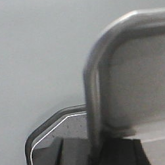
Work out whether the surface at (154,30) or the surface at (44,50) is the more distant one. Tell me briefly.
=> The surface at (44,50) is further.
The surface at (93,102) and the surface at (93,16): which is further from the camera? Tell me briefly.
=> My answer is the surface at (93,16).
How far away from the viewer does the surface at (18,94) sit in centimetres? Tell me briefly.
=> About 99.9 centimeters.
Please determine how far apart the surface at (93,16) and the surface at (154,30) are. Answer in centimetres. Tell me briefly.
=> It's about 87.7 centimeters.
